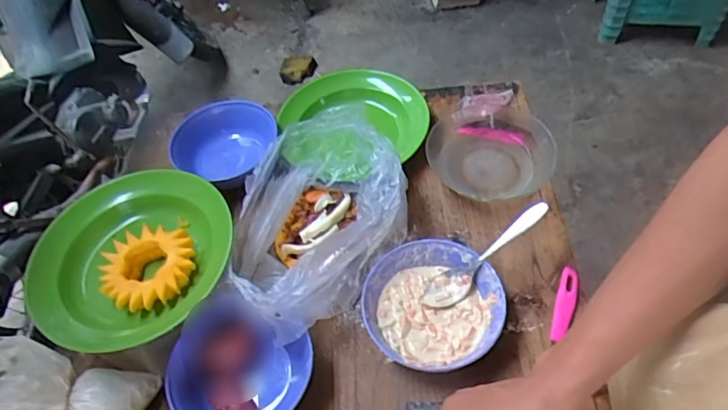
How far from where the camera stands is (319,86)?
2.755 ft

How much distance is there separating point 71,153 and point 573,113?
190.7 cm

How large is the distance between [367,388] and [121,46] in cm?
217.7

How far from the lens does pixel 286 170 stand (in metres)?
0.70

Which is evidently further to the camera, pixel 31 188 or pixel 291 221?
pixel 31 188

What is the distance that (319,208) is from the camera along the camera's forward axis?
26.85 inches

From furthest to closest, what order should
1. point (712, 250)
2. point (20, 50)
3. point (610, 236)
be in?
point (20, 50) → point (610, 236) → point (712, 250)

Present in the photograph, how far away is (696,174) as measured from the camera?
1.208 ft

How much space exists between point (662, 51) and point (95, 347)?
260.3 cm

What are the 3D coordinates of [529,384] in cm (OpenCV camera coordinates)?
(13.2, 14.3, 41.9)

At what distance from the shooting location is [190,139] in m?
0.83

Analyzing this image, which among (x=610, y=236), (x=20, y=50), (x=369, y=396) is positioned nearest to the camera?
(x=369, y=396)

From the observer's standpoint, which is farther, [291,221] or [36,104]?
[36,104]

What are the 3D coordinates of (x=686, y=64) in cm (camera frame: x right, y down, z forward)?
(140.0, -61.0, 227.2)

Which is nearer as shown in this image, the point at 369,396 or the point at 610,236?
the point at 369,396

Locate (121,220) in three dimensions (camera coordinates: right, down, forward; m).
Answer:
(-0.293, 0.019, 0.631)

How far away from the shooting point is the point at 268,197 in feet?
2.25

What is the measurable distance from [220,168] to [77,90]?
1.57 metres

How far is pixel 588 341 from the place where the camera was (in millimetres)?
399

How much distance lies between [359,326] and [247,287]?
0.15 metres

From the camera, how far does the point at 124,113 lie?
213.2 cm

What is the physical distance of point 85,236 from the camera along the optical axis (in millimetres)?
629

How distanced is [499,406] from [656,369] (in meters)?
0.13
